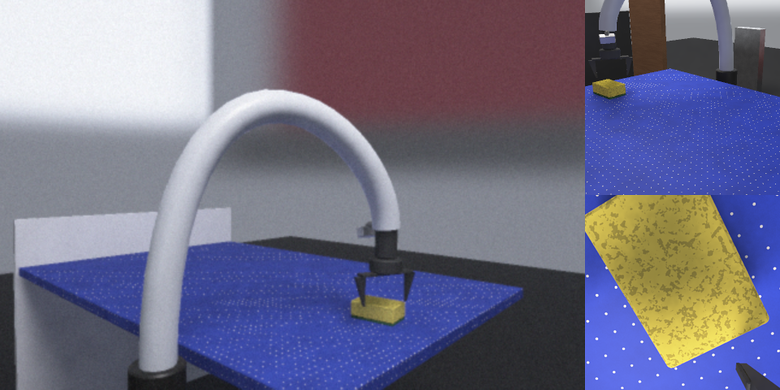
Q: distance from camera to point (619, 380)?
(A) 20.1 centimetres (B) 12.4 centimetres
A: A
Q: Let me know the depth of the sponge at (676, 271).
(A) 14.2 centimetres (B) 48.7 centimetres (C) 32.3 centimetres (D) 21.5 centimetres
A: A
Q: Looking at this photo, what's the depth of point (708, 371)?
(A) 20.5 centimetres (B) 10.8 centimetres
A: A
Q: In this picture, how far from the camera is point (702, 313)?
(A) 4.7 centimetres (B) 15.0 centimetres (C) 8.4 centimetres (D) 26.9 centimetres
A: B
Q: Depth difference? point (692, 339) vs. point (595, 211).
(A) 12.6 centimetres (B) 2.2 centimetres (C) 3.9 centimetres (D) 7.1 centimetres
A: B
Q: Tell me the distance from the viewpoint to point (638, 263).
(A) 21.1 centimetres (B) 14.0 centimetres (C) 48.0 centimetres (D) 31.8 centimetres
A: B
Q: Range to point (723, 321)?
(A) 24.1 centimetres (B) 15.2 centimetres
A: B
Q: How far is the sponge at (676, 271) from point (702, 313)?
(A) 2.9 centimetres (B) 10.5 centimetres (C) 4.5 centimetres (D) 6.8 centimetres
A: A
